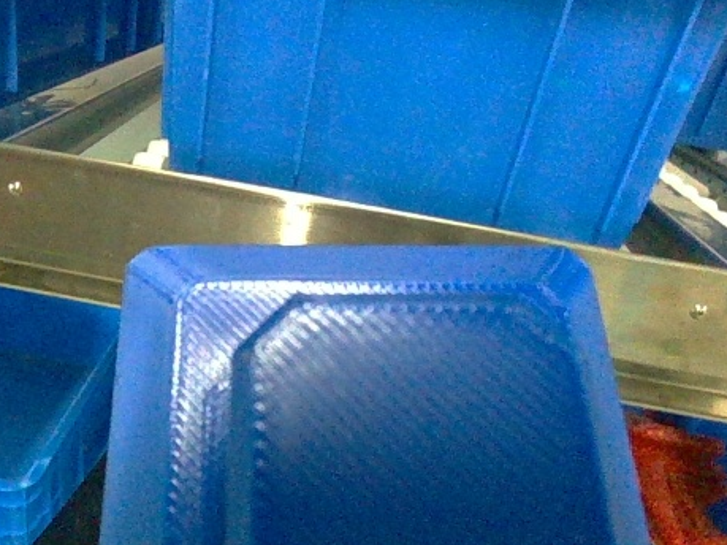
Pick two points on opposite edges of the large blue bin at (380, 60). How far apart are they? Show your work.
Actual size ≈ 30.6 cm
Edges: (169, 26), (688, 110)
Size in pixels = √((688 - 169)² + (110 - 26)²) = 526 px
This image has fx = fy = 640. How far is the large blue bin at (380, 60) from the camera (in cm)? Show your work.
Distance from the camera = focal length × actual size / size in pixels = 640 × 30.6 / 526 = 37.2 cm
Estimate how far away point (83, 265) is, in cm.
39.0
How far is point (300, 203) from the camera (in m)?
0.349
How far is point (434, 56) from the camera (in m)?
0.365
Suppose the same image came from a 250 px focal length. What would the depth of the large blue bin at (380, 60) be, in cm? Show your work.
Distance from the camera = focal length × actual size / size in pixels = 250 × 30.6 / 526 = 14.5 cm
